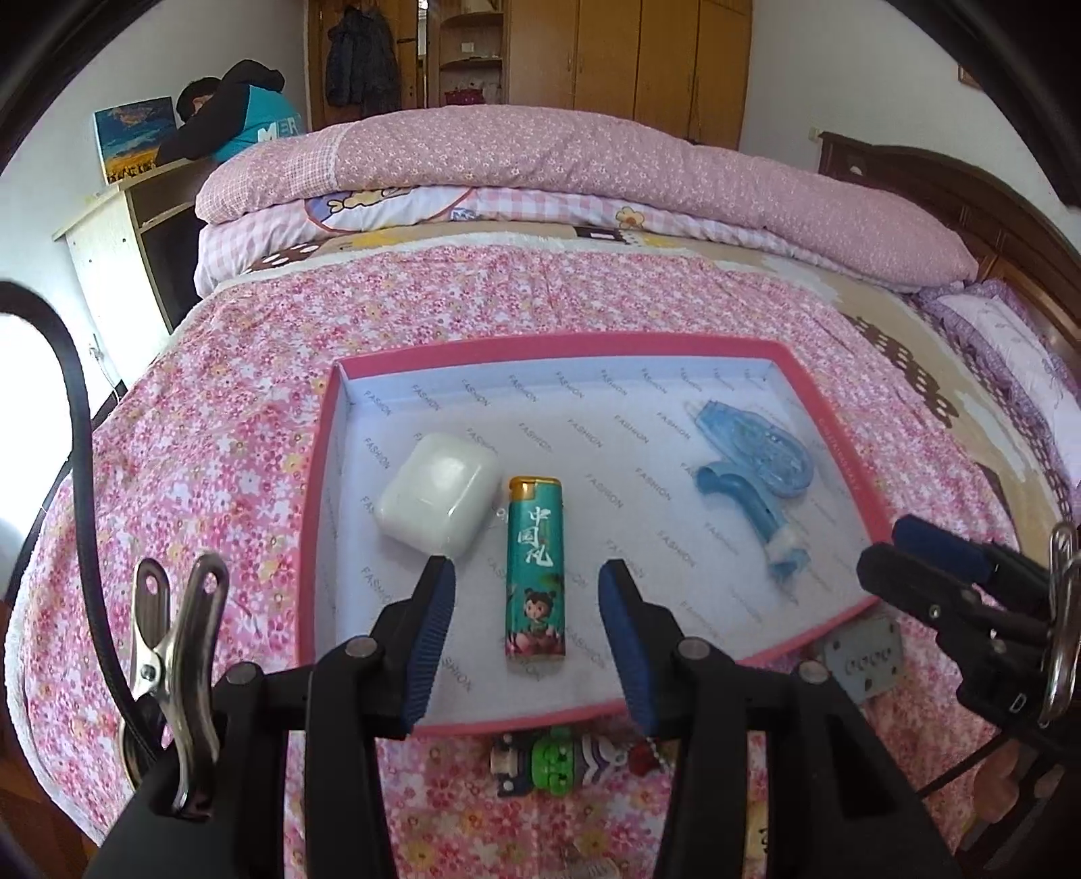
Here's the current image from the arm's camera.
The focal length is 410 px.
Q: What's the white earbud case at pixel (x=438, y=493)'s width?
A: 4.2 centimetres.
Q: Which of the white earbud case at pixel (x=438, y=493) or the shallow pink-rimmed box at pixel (x=561, y=345) is the shorter distance from the camera?
A: The white earbud case.
Q: From this photo, how wide is the teal lighter at pixel (x=538, y=575)?
A: 2.3 centimetres.
Q: Work out how far the small green figure charm at pixel (x=555, y=758) is from the camera's viewpoint.
A: 11.6 centimetres.
